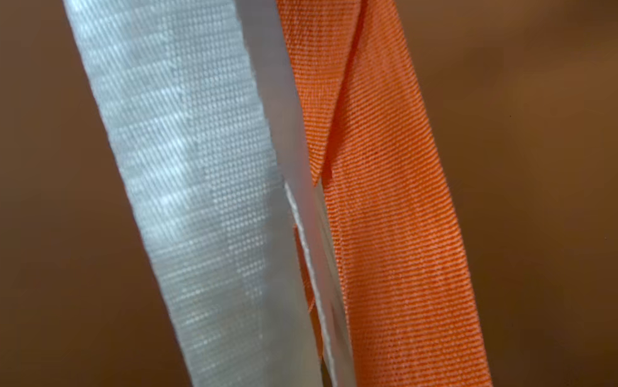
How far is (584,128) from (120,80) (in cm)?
32.1

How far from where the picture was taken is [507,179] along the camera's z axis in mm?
362

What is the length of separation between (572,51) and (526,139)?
6.9 cm

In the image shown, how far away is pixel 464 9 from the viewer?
1.156ft

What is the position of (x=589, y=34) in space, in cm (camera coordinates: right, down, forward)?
(19.0, -9.9, 27.7)

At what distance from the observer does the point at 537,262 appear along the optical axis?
0.359 metres

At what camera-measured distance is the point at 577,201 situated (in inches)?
12.33

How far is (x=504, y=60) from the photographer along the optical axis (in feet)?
1.095

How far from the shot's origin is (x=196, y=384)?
7.2 cm

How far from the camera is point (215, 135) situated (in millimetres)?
74

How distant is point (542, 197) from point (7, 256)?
426mm

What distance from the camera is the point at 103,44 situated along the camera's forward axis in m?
0.074

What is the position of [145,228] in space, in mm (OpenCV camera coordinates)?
(-26, 6, 73)

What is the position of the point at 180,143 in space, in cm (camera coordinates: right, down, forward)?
(-2.1, -0.7, 7.3)

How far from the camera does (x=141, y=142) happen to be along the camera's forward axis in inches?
2.90
